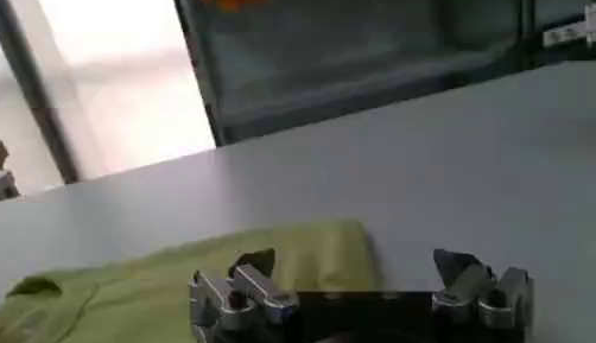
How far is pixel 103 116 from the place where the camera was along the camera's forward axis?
1684mm

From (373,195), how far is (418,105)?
306 mm

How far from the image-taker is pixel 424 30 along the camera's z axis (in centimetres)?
152.2

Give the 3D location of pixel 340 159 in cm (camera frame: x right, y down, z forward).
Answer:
(5.2, -1.5, 47.6)

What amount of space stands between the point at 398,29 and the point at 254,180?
49.81 inches

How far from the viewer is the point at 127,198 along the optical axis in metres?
0.508

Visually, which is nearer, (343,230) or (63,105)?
(343,230)

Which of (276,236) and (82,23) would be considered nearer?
(276,236)

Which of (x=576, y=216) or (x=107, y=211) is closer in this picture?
(x=576, y=216)

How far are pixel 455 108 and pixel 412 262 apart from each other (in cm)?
36.7

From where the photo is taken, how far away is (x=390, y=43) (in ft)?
4.984

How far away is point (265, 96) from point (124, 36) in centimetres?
73.1

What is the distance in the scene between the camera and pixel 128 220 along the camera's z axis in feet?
1.463

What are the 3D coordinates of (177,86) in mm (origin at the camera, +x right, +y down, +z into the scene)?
(-496, -356, 1665)

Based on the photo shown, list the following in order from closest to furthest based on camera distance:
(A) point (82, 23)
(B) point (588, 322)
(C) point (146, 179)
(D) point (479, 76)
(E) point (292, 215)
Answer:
(B) point (588, 322), (E) point (292, 215), (C) point (146, 179), (D) point (479, 76), (A) point (82, 23)

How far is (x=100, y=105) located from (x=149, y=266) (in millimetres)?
1545

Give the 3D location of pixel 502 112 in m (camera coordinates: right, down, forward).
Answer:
(0.280, -0.081, 0.510)

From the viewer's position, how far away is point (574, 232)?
26.0 cm

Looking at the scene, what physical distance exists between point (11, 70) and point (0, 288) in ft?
5.070

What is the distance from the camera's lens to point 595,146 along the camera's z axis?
0.365m

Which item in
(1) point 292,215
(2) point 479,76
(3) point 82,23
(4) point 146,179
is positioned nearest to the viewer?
(1) point 292,215

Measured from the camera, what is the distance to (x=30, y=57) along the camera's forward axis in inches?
62.02

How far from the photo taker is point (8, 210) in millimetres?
564
